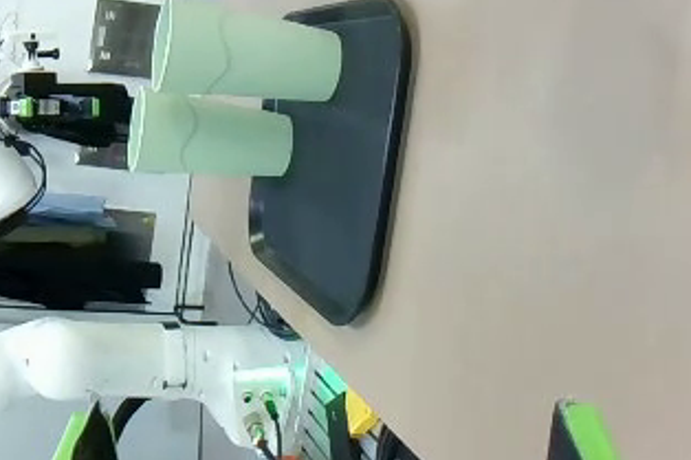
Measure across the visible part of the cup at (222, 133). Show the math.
Actual size ≈ 16.4 cm
Opposite edges: (131, 131), (291, 136)
Size in the image = √((291 - 131)² + (136 - 131)²) = 160 px
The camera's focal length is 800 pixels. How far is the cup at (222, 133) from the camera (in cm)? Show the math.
Distance = focal length · actual size / size in the image = 800 · 16.4 / 160 = 82.0 cm
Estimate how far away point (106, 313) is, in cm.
441.1
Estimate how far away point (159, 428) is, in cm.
455.1
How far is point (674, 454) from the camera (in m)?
0.31
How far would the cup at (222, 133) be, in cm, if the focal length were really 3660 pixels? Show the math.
Distance = focal length · actual size / size in the image = 3660 · 16.4 / 160 = 375.1 cm
